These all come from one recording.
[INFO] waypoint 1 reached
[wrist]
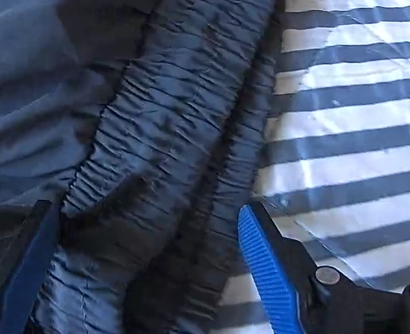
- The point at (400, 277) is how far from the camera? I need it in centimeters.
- The depth is 12.8 cm.
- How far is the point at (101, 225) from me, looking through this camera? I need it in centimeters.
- 12.3 cm, roughly.
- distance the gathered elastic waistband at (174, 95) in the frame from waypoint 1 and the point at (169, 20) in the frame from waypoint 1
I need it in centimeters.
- Best guess: 3.4 cm.
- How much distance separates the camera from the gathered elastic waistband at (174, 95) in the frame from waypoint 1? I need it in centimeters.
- The camera is 13.2 cm from the gathered elastic waistband at (174, 95) in the frame from waypoint 1.
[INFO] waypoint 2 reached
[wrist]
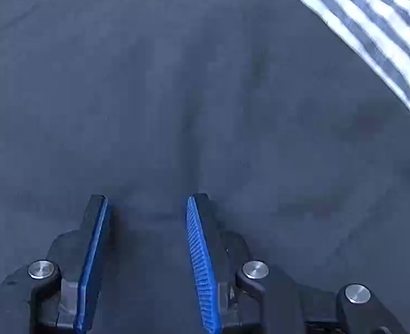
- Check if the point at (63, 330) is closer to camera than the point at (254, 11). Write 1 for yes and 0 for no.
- 1
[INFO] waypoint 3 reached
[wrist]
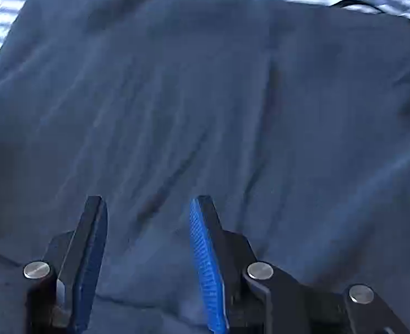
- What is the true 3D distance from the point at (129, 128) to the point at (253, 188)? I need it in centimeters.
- Somewhere around 9.1 cm.
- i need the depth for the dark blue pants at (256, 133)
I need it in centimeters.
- Depth: 20.9 cm.
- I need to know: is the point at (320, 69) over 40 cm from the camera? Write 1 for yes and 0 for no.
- 0
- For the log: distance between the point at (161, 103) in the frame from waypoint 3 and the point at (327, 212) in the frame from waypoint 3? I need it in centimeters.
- Around 12.8 cm.
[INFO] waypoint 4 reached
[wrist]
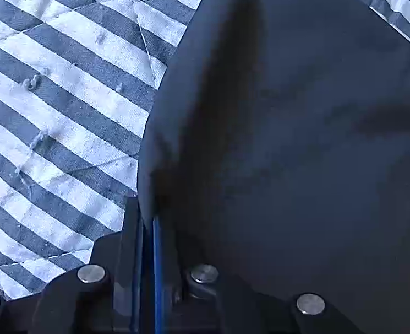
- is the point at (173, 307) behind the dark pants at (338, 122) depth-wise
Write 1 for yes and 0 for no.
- 0
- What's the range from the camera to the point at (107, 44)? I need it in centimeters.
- 13.3 cm from the camera.
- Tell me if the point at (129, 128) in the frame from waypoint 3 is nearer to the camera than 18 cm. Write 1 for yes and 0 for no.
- 0
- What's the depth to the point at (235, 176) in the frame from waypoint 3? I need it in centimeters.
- It's 20.3 cm away.
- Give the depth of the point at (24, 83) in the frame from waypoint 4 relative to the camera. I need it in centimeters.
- 13.1 cm.
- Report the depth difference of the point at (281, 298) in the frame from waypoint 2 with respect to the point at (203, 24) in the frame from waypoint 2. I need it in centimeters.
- Just about -5.6 cm.
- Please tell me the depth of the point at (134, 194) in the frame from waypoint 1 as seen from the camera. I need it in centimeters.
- Looks like 12.6 cm.
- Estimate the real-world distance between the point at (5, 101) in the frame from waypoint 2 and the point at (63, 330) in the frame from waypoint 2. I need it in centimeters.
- Around 9.3 cm.
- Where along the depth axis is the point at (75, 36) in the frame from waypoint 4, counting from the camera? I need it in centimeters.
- I'd say 13.2 cm.
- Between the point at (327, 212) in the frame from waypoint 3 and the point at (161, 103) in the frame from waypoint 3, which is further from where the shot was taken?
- The point at (161, 103) in the frame from waypoint 3 sits farther back.
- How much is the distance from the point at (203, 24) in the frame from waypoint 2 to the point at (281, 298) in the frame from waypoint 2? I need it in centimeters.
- 10.5 cm or so.
